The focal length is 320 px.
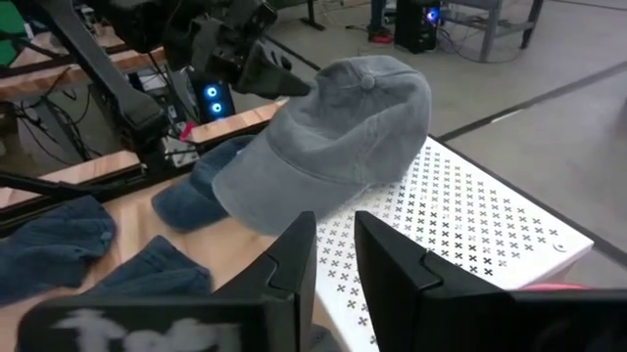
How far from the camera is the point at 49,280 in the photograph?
47.1 cm

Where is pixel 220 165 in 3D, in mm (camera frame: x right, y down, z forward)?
(-170, -16, 599)

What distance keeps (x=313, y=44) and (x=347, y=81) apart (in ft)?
12.675

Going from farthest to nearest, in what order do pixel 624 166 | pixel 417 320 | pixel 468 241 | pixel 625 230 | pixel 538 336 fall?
pixel 624 166
pixel 625 230
pixel 468 241
pixel 417 320
pixel 538 336

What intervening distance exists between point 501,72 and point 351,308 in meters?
3.194

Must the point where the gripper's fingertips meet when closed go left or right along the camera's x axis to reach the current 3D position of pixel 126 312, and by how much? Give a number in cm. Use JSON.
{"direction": "left", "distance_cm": 3.1}

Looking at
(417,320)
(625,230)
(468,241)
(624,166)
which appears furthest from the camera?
(624,166)

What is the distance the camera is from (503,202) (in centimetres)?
31.8

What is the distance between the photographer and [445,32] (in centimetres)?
337.3

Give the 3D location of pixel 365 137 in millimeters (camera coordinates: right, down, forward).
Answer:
(52, -36, 308)

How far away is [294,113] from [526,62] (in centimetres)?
339.2

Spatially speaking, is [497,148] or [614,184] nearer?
[614,184]

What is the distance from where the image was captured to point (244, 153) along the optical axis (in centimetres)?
33.4

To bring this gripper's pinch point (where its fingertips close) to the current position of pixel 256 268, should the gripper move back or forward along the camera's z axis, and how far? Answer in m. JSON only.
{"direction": "back", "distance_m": 0.042}

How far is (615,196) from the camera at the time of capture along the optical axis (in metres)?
1.630

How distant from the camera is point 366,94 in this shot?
30.7 cm

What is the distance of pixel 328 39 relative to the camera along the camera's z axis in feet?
12.925

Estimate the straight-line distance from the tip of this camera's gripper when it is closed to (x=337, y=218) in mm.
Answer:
220

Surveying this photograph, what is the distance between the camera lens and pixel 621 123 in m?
2.069

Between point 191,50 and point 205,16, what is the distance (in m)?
0.036

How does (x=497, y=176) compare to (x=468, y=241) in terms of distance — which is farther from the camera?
(x=497, y=176)

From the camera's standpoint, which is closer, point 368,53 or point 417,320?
point 417,320

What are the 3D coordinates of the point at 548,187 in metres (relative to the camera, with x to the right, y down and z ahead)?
(1.289, 0.071, 1.724)

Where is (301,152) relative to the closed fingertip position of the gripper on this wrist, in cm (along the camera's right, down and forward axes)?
(-2.0, -4.0, 19.7)

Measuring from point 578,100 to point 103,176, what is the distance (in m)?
2.979

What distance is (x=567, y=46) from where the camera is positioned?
304.9 centimetres

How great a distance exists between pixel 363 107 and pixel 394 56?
336.4 centimetres
